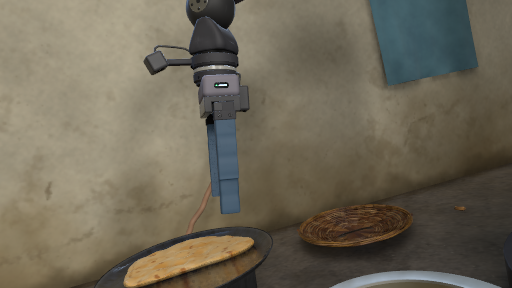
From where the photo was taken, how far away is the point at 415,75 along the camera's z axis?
104.3cm

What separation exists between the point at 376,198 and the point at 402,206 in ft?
0.36

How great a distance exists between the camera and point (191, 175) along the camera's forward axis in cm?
92.5

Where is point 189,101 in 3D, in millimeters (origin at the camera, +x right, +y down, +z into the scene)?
(-179, -114, 922)

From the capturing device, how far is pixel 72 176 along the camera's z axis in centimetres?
86.4

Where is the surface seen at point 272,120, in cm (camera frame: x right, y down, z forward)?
(4.7, -6.7, 96.9)

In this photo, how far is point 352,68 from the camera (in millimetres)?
1018

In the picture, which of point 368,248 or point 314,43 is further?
point 314,43

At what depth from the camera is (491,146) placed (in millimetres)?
1122

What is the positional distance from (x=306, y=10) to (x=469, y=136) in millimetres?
663

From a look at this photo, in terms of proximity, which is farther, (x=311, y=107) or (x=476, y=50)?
(x=476, y=50)

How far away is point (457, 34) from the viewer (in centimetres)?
107.3

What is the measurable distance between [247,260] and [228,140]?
0.619ft

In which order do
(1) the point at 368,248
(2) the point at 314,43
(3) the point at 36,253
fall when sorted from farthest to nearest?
(2) the point at 314,43 → (3) the point at 36,253 → (1) the point at 368,248

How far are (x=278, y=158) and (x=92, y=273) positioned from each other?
572 millimetres

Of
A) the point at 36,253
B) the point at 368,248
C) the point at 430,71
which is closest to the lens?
the point at 368,248

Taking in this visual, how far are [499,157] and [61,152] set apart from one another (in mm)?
1319

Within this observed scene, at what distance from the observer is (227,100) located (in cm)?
43.9

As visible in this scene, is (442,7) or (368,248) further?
(442,7)

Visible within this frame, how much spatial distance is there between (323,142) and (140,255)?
60.0 cm

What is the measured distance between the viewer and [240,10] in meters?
0.95

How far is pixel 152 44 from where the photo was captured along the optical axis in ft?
2.96

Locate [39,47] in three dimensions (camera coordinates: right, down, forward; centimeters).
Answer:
(-53.5, -23.9, 84.7)
